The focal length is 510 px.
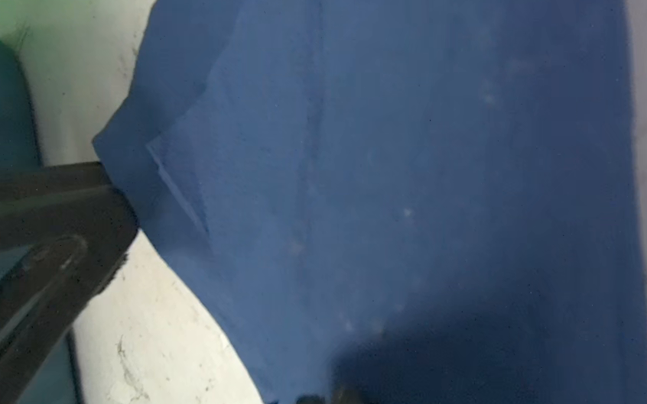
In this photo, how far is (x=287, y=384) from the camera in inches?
4.89

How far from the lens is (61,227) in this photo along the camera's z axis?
13.6 cm

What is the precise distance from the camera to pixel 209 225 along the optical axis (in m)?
0.129

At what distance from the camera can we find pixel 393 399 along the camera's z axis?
0.089 metres

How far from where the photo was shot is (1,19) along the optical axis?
0.800 ft

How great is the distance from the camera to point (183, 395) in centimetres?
19.4

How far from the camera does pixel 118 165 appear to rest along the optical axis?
163 millimetres

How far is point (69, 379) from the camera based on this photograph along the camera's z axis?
0.861ft

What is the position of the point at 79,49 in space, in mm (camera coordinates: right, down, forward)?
(-94, -56, 192)

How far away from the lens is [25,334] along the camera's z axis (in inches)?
5.25
